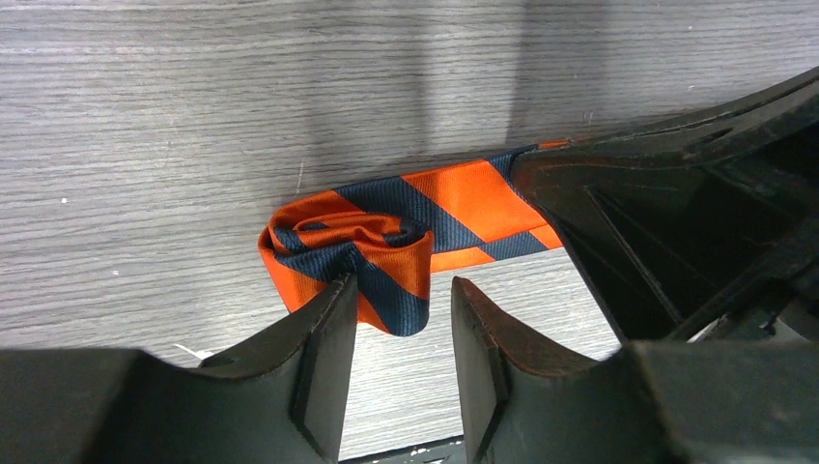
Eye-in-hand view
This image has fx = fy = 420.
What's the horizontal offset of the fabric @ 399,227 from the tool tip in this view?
Just about 1 mm left.
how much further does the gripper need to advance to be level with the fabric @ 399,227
The fabric @ 399,227: 13 mm.
